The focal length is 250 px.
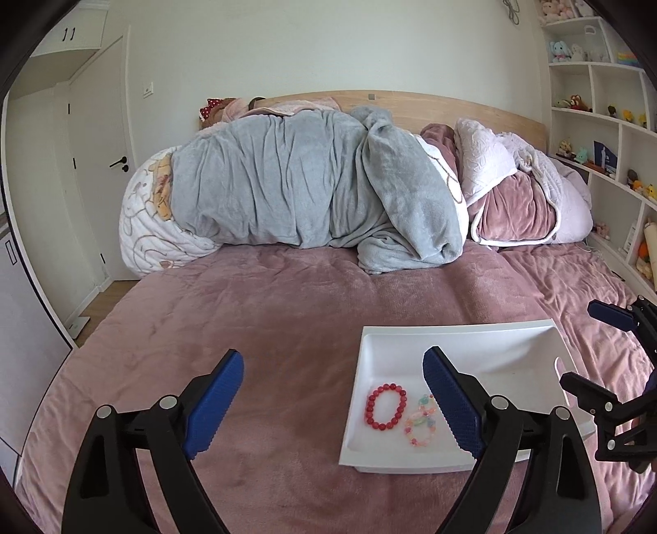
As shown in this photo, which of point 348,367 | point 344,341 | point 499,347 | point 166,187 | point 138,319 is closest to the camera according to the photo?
point 499,347

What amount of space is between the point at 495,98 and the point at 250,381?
1575 mm

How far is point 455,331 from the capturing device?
0.295 metres

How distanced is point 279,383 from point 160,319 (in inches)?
13.57

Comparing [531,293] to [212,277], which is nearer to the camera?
[531,293]

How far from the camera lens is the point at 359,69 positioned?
0.864 metres

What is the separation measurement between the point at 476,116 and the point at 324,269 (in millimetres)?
1112

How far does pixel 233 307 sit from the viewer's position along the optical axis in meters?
0.541

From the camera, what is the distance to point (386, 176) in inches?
21.41

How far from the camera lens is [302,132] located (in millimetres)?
627

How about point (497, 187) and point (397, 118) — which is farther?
point (397, 118)

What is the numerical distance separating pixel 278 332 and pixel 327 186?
41.0cm

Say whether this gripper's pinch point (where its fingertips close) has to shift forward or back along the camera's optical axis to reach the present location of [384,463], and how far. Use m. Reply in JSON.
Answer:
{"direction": "forward", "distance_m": 0.050}

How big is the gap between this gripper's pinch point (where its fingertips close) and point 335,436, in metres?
0.238

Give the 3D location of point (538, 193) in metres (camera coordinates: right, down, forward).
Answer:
(0.754, -0.330, 0.643)

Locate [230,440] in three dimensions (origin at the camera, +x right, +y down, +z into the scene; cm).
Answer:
(-14.4, 22.6, 29.2)

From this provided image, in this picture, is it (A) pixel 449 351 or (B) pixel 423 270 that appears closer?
(A) pixel 449 351

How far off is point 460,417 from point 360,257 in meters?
0.594

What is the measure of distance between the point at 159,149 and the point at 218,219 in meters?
1.084

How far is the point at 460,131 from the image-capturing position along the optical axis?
2.143 feet

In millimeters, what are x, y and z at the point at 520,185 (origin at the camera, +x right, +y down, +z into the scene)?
(645, -337, 631)

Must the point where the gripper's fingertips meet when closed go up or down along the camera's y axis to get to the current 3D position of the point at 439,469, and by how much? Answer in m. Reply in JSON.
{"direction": "down", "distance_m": 0.172}

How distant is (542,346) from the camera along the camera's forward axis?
0.267 m

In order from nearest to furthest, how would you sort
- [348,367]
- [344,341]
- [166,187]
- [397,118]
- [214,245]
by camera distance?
[348,367] < [344,341] < [166,187] < [214,245] < [397,118]

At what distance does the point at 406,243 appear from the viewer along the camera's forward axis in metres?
0.569

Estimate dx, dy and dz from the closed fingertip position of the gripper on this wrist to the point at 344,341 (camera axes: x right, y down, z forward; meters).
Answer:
(0.025, 0.067, 0.311)

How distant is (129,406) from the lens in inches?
11.77
